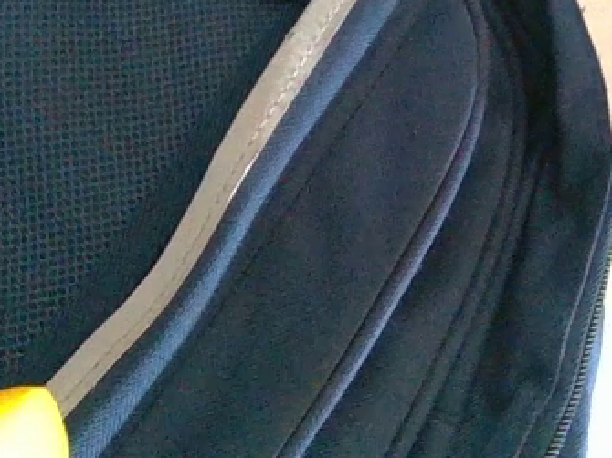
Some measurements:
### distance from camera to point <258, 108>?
approximately 17.0 cm

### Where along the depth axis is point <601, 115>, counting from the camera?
approximately 18.9 cm

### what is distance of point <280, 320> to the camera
approximately 17.0 cm

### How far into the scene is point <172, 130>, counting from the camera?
approximately 17.7 cm

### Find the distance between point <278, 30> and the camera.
approximately 18.7 cm

